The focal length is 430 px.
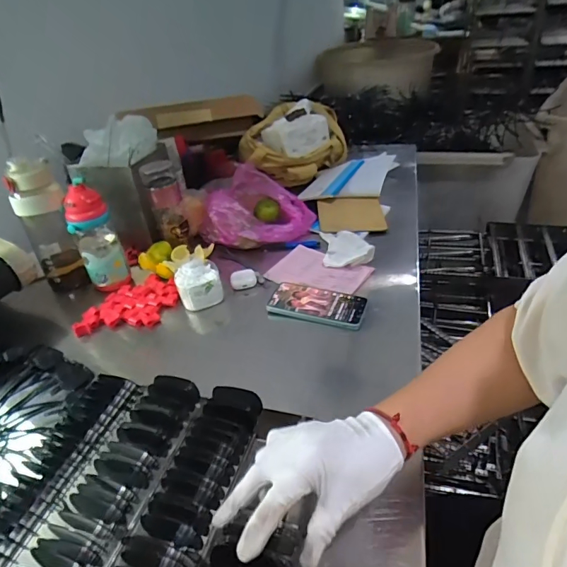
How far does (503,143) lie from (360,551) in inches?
58.23

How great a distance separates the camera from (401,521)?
1.431ft

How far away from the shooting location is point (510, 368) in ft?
1.341

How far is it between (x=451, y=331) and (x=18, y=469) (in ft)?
3.600

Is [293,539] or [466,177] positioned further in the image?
[466,177]

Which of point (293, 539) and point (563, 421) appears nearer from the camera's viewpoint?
point (563, 421)

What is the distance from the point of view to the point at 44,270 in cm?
82.7

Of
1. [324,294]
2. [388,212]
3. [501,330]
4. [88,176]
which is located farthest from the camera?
[388,212]

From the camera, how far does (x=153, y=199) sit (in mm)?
842

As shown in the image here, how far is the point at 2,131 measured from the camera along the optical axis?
0.963 meters

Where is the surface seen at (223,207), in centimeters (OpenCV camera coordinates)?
(-12.2, -15.3, 86.7)

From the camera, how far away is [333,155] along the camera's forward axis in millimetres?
1166

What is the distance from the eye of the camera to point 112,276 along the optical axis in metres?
0.826

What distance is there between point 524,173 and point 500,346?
1.249 metres

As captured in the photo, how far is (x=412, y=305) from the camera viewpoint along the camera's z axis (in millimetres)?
964

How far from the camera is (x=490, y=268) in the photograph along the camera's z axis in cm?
130.6

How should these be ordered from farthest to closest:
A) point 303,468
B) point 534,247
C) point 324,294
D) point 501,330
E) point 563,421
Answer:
point 534,247 → point 324,294 → point 501,330 → point 303,468 → point 563,421

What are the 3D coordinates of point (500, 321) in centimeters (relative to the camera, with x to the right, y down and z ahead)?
(21.3, 3.7, 42.2)

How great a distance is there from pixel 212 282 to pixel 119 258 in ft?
0.704

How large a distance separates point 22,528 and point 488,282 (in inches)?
49.64

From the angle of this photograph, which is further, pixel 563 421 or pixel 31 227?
pixel 31 227

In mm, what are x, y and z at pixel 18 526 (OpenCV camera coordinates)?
(-301, 276, 489)

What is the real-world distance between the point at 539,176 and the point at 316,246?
0.955m
